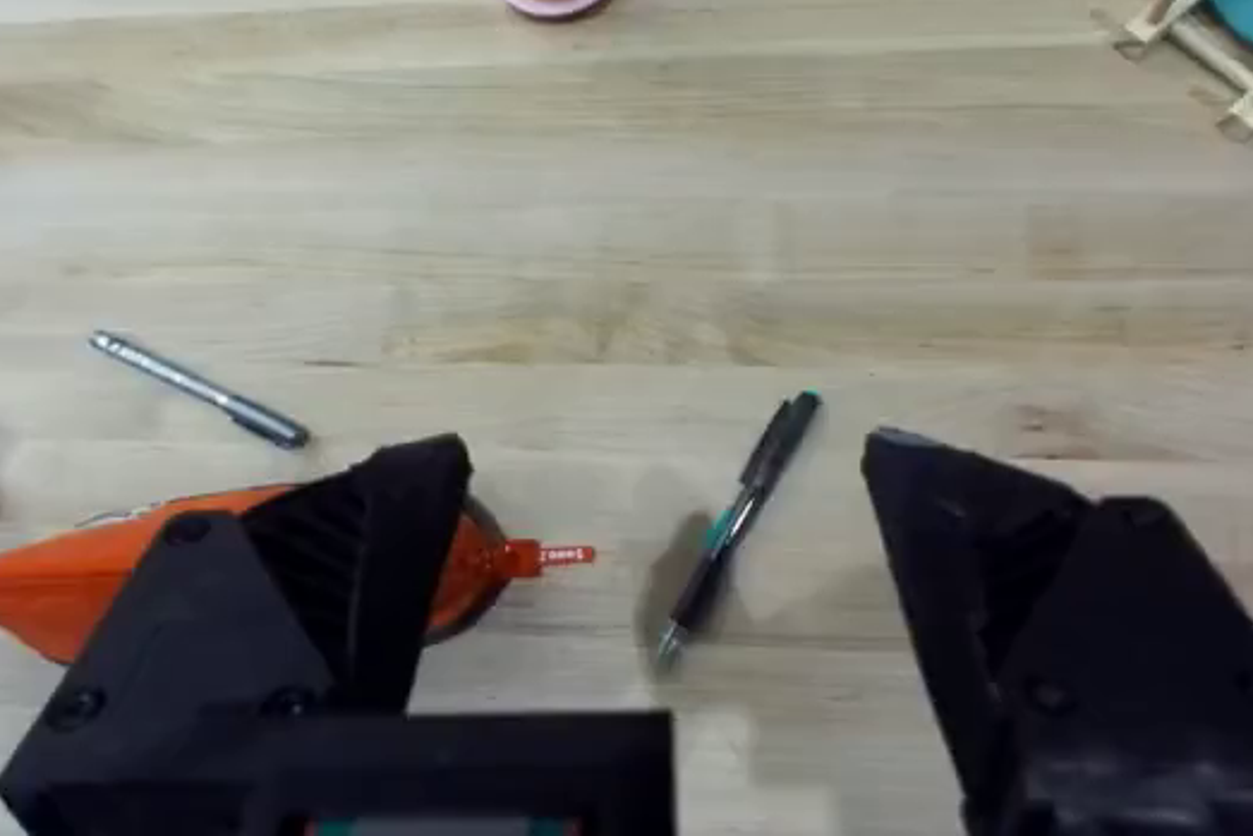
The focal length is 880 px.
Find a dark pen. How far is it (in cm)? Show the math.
Position in the image: (796, 413)
Endpoints: (659, 665), (806, 391)
Apparent size = sqrt((806 - 659)^2 + (665 - 391)^2) = 311 px
Physical size ≈ 14.7 cm
Distance from the camera = focal length * physical size / apparent size = 880 * 14.7 / 311 = 41.6 cm
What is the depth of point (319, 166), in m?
0.505
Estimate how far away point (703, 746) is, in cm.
39.6
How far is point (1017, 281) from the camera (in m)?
0.434
